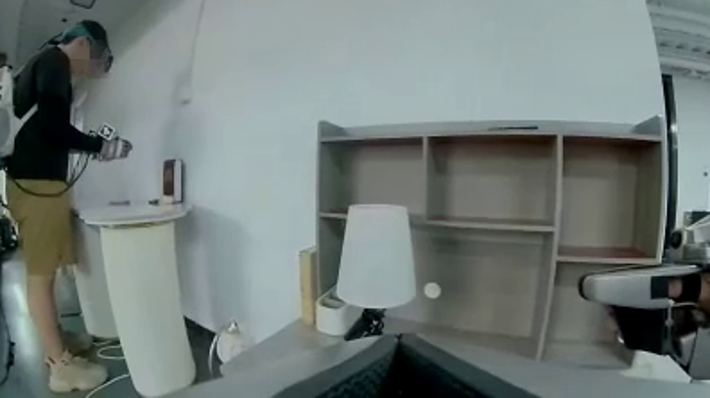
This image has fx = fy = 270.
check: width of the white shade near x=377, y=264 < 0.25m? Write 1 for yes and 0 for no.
1
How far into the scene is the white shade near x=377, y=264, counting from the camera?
0.477m
